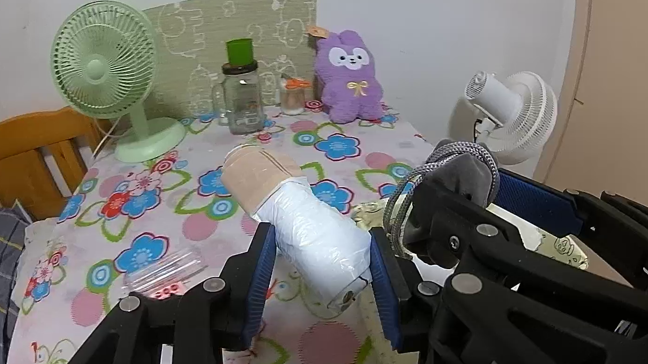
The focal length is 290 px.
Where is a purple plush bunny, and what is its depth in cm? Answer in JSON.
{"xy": [353, 79], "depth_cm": 58.3}
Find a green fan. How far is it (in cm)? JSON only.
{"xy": [105, 74], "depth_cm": 35.6}
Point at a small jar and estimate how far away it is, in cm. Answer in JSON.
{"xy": [292, 98], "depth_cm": 62.1}
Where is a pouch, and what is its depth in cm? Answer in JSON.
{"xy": [460, 173], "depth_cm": 11.6}
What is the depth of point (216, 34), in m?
0.581
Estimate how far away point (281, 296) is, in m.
0.273
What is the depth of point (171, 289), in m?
0.265
